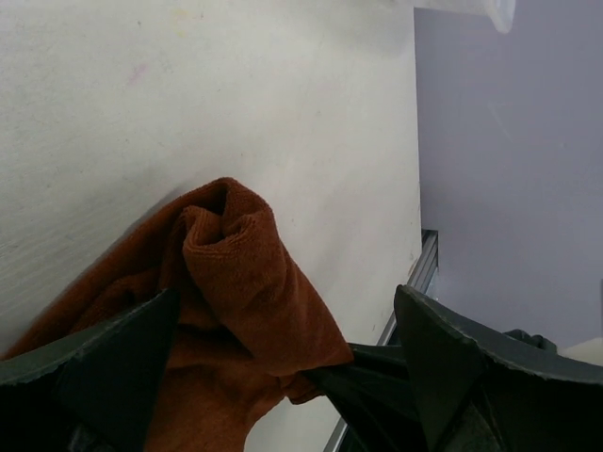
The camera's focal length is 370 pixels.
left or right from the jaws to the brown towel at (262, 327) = left
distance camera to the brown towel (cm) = 17
